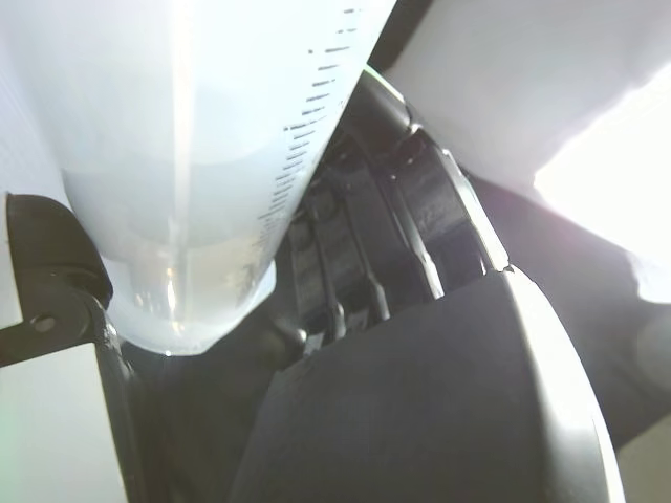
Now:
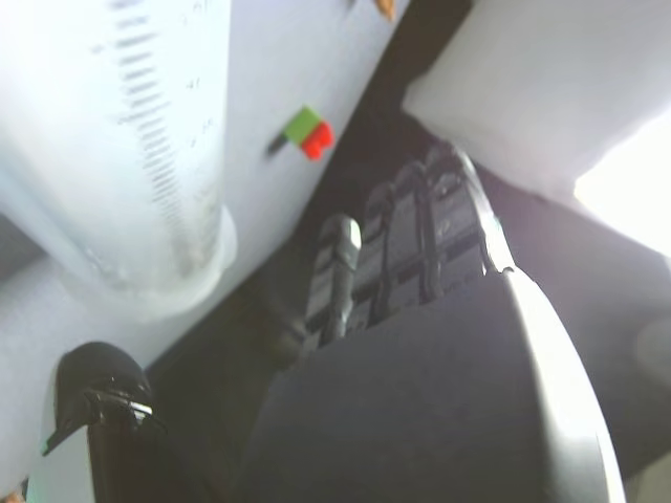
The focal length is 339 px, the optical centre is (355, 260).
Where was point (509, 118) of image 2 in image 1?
[474, 112]
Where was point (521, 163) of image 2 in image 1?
[487, 157]
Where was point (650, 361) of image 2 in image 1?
[614, 353]
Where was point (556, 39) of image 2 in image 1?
[516, 34]
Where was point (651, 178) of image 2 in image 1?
[608, 173]
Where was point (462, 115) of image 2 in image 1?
[431, 108]
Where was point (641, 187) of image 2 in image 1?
[599, 181]
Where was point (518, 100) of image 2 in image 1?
[482, 93]
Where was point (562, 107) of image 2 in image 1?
[523, 101]
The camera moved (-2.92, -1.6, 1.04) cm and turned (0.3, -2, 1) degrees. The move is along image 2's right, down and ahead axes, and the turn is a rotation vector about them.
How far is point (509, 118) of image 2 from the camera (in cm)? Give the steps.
In image 1: (474, 112)
Lens distortion: small
With the camera's turn undone = (474, 112) rotated by (-0.3, 2, -1) degrees = (485, 110)
Parallax in x = 485 − 509 = -24 px
Pixels from centre = 485 − 355 = 130 px
Depth = (focal length × move right − pixels from centre × move ahead) ÷ parallax = (339 × (-2.92) − 130 × 1.04) ÷ (-24) = (-989.88 − 135.2) ÷ (-24) = -1125.08 ÷ (-24) = 46.9 cm
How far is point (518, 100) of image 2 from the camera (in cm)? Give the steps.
In image 1: (482, 93)
Lens distortion: small
With the camera's turn undone = (482, 93) rotated by (-0.3, 2, -1) degrees = (492, 91)
Parallax in x = 492 − 518 = -26 px
Pixels from centre = 492 − 355 = 137 px
Depth = (focal length × move right − pixels from centre × move ahead) ÷ parallax = (339 × (-2.92) − 137 × 1.04) ÷ (-26) = (-989.88 − 142.48) ÷ (-26) = -1132.36 ÷ (-26) = 43.6 cm
